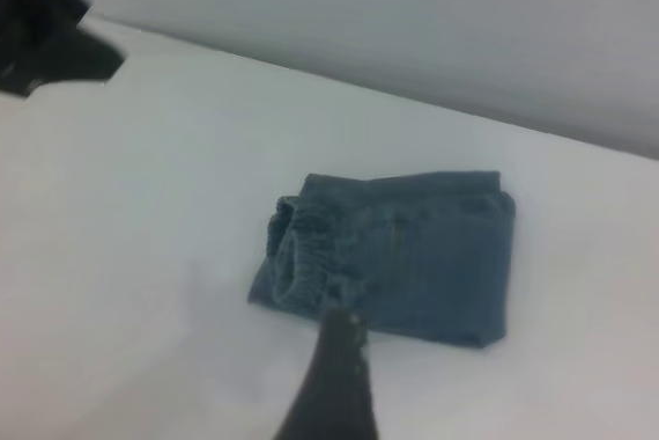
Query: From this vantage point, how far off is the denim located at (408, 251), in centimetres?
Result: 71.5
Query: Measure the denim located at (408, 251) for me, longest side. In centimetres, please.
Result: 25.4
